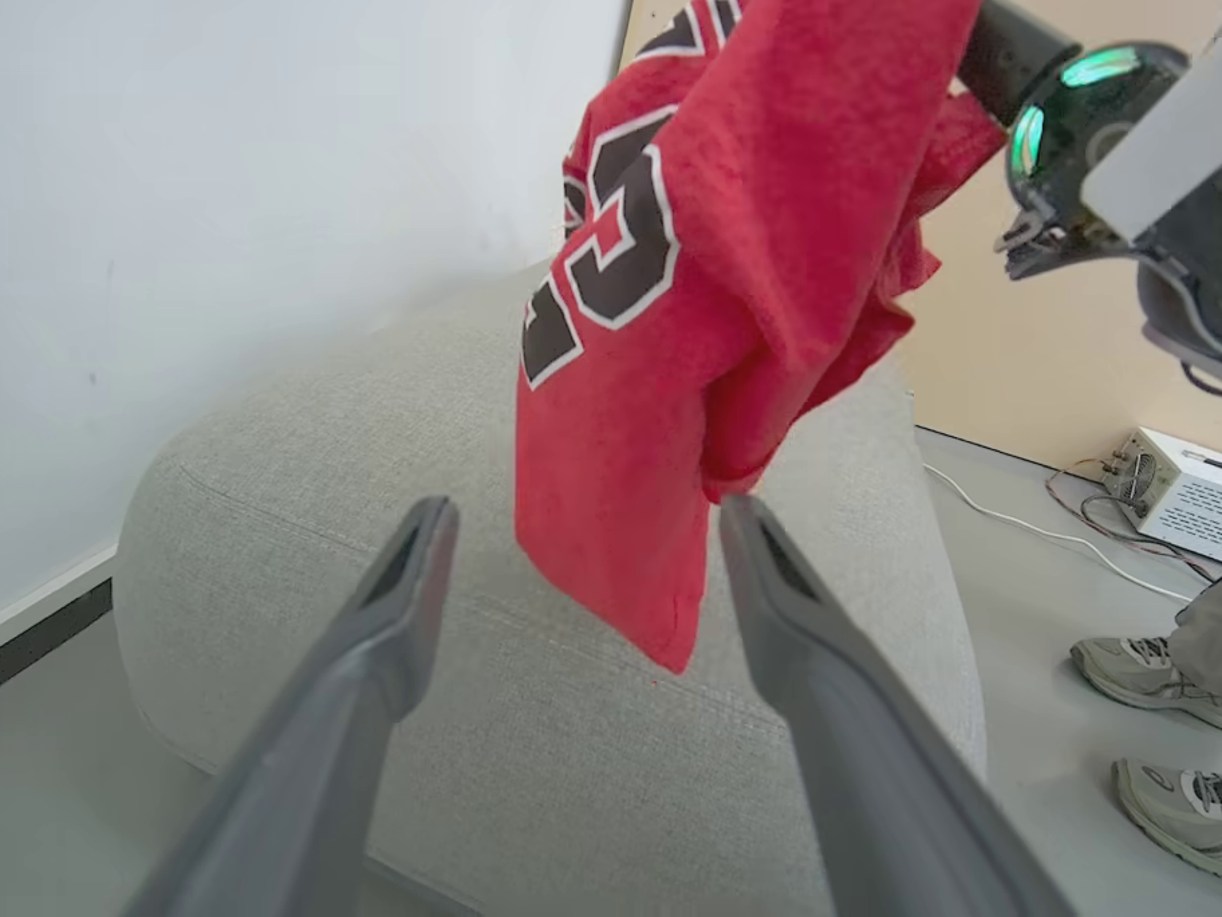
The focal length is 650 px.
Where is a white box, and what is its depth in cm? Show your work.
Position in the image: (1187, 488)
Edges: (1162, 542), (1198, 446)
Size in the image = √((1198 - 1162)² + (542 - 446)²) = 103 px
Physical size ≈ 20.9 cm
Depth = focal length · physical size / size in the image = 650 · 20.9 / 103 = 131.9 cm
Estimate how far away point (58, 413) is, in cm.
54.9
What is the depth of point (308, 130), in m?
0.70
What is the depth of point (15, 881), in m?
0.46
